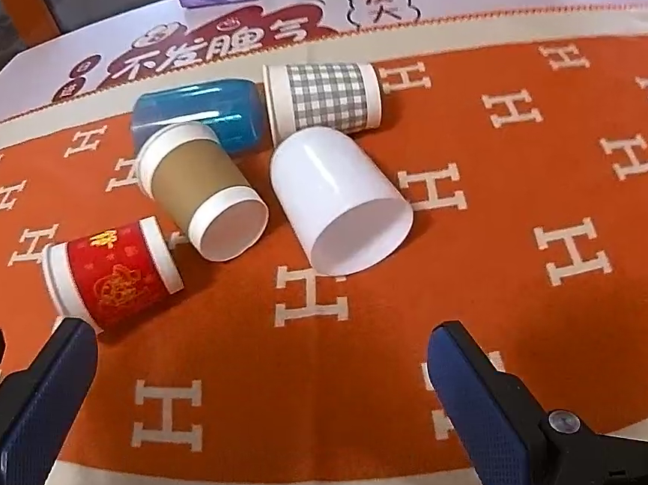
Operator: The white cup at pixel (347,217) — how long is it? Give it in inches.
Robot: About 4.1 inches
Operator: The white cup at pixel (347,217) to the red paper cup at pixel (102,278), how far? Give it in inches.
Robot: About 6.3 inches
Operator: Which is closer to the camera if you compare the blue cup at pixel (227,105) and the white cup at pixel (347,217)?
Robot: The white cup
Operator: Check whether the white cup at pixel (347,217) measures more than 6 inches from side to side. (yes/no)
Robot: No
